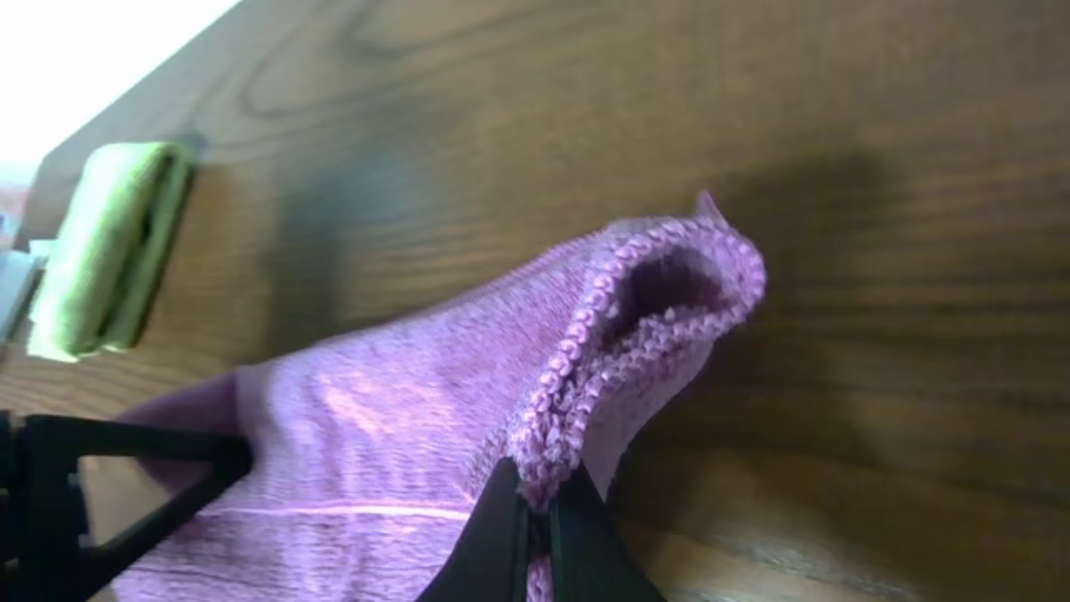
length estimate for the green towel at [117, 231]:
15 cm
